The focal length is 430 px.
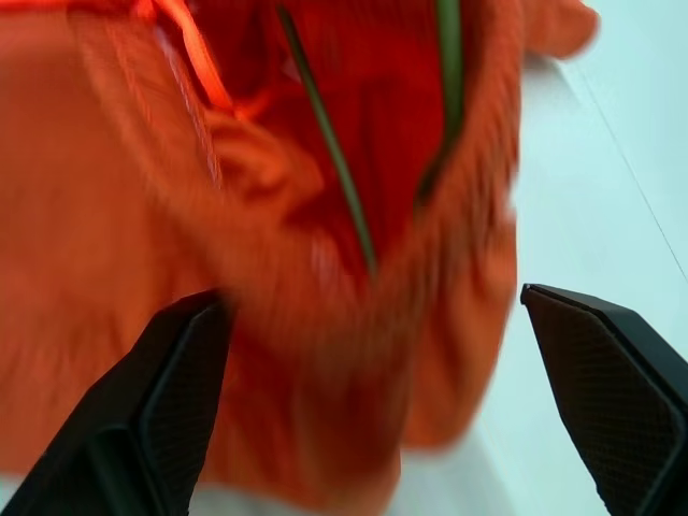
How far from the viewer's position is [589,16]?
0.714ft

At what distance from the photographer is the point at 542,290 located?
0.096 meters

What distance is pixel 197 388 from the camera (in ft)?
0.245

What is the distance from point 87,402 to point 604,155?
0.966ft

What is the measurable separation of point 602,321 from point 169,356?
7.4 cm

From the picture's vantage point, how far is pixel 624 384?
0.068 m

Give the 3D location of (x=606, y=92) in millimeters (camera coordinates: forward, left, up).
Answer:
(278, -178, 110)

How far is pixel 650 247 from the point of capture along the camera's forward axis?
9.78 inches

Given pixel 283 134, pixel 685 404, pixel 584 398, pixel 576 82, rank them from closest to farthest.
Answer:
1. pixel 685 404
2. pixel 584 398
3. pixel 283 134
4. pixel 576 82

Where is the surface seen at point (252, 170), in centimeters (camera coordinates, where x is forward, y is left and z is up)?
(13.4, 2.7, 2.8)

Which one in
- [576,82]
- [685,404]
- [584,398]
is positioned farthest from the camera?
[576,82]

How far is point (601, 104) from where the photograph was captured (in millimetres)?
272

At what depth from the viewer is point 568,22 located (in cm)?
21.3

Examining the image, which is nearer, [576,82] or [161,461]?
[161,461]

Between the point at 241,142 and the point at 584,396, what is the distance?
0.380 feet

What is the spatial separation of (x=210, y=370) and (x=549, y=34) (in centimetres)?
22.7

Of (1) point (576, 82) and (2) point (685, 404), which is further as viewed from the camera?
(1) point (576, 82)

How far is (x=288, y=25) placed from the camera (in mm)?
153

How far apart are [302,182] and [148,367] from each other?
0.092 meters

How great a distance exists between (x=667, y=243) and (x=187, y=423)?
0.965 feet

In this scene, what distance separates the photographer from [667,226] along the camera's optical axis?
10.26 inches

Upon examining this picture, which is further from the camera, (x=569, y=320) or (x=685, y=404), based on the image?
(x=569, y=320)

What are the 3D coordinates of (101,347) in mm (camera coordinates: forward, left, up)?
(110, 62, -23)
